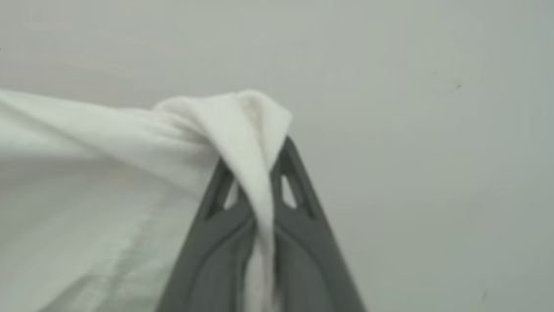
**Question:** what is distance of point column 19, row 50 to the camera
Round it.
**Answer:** 31 centimetres

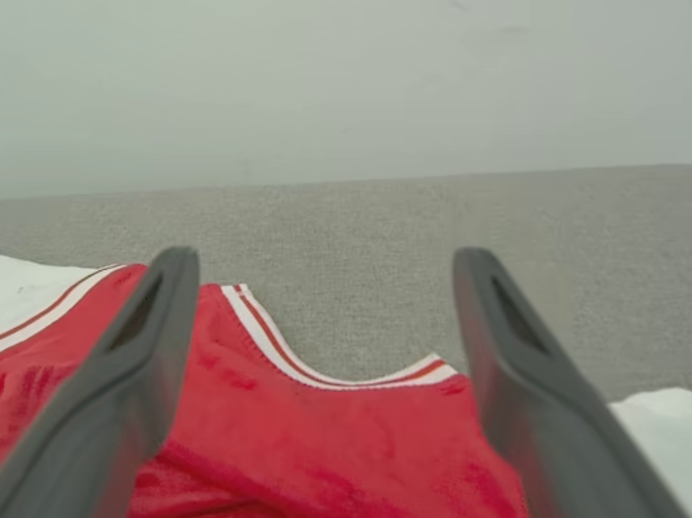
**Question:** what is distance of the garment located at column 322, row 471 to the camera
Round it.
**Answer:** 24 centimetres

